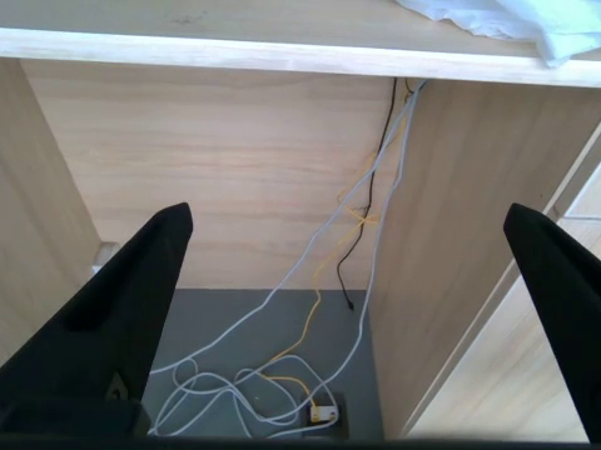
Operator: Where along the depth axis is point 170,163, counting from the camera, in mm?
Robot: roughly 981 millimeters
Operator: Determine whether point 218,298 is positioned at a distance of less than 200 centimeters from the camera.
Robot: yes
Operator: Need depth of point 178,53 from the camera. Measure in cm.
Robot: roughly 25.6 centimeters
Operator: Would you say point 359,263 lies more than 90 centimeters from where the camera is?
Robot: yes
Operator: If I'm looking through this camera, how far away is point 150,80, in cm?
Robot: roughly 84.1 centimeters
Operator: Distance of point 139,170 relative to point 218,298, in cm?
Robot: roughly 47.2 centimeters
